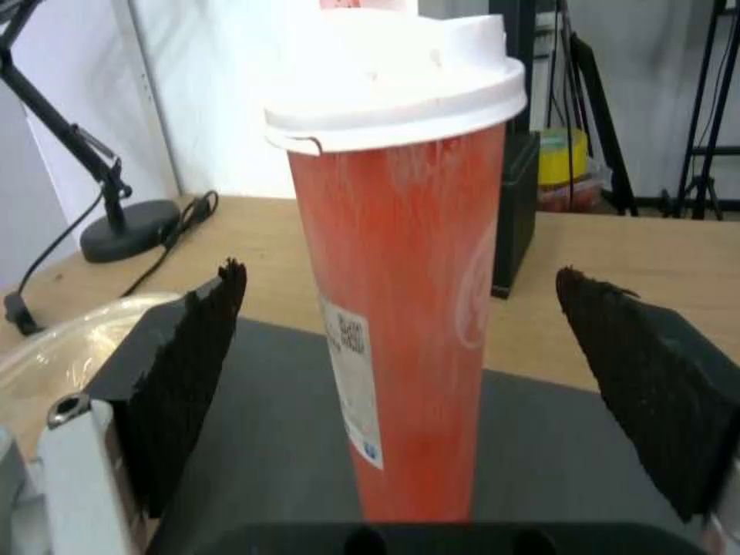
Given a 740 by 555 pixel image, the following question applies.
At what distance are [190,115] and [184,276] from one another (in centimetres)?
33.4

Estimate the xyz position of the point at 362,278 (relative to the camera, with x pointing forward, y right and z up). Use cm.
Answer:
(11.8, -0.3, 0.0)

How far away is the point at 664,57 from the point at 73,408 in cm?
272.8

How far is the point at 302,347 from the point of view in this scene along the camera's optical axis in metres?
0.341

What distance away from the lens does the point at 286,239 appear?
0.532 m

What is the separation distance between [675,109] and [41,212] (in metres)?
2.835

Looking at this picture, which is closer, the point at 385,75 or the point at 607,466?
the point at 385,75

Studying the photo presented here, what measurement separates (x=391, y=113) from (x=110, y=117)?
858 millimetres

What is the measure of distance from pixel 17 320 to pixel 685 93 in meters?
2.792

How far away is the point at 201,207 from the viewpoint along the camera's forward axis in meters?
0.623

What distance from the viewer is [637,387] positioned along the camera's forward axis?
0.091 m

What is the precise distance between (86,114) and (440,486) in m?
0.908

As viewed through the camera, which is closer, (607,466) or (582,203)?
(607,466)

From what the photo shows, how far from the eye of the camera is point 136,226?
573 millimetres

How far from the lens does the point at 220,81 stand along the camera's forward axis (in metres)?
0.651

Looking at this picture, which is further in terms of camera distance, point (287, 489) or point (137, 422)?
point (287, 489)

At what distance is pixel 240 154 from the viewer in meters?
0.687

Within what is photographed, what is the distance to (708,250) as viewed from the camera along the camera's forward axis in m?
0.370

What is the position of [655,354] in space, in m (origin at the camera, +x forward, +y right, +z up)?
(0.085, 0.065, -0.013)

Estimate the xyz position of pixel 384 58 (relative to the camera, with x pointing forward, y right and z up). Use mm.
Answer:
(97, 3, 43)

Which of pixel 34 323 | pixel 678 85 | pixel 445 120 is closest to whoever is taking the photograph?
pixel 445 120

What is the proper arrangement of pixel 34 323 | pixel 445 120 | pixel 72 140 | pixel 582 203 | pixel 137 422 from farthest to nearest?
pixel 582 203
pixel 72 140
pixel 34 323
pixel 445 120
pixel 137 422

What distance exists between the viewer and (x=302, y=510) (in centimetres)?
22.4
